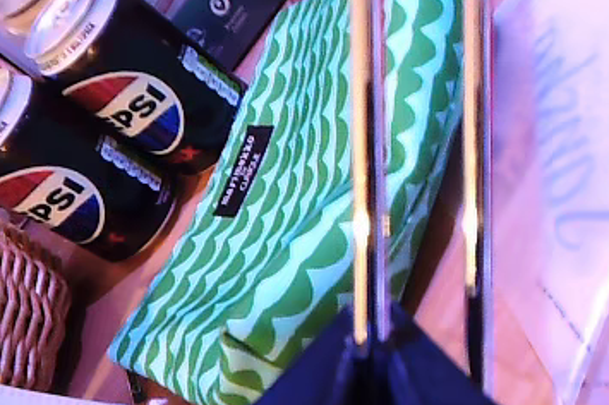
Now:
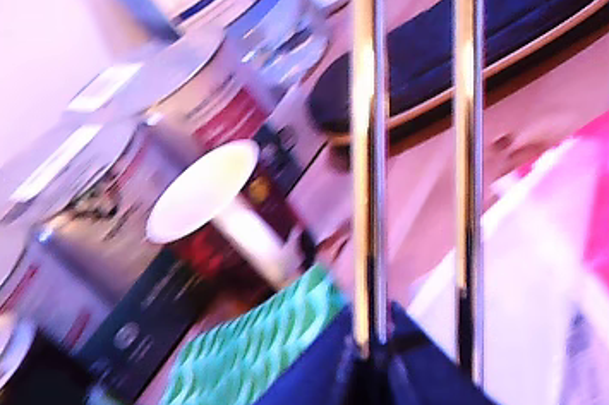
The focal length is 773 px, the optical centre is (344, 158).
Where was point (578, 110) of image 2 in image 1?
out of view
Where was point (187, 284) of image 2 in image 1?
out of view
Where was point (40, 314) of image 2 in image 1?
out of view
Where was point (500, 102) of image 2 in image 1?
out of view
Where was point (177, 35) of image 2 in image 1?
out of view
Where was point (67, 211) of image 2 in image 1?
out of view
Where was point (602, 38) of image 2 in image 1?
out of view
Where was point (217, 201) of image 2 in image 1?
out of view
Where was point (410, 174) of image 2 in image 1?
out of view
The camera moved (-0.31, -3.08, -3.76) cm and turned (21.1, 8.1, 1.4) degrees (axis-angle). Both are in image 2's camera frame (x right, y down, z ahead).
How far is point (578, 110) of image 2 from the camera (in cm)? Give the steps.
Match in image 1: out of view, so can't triangulate
Depth by eye ≈ 45.4 cm
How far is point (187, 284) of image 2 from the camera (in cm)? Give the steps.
Match in image 1: out of view, so can't triangulate
Depth by eye ≈ 52.3 cm
